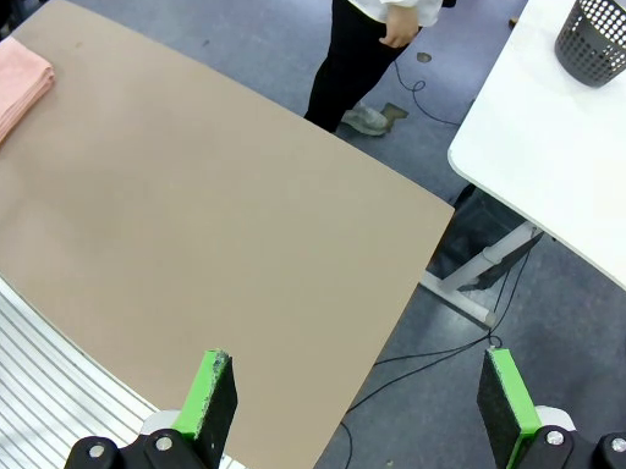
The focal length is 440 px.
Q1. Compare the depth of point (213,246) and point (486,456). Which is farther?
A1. My answer is point (486,456).

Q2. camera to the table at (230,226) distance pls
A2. 0.77 m, roughly.

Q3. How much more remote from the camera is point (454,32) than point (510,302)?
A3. Just about 0.52 m.

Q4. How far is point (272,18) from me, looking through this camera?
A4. I'd say 2.12 m.

